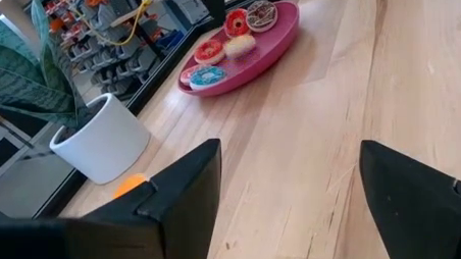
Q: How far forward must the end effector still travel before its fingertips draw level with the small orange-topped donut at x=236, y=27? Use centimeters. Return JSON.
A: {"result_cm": 43.6}
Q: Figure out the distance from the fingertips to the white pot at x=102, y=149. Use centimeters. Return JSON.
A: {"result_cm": 34.5}
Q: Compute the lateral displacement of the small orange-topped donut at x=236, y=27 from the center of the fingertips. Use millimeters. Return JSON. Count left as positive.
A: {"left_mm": 54}
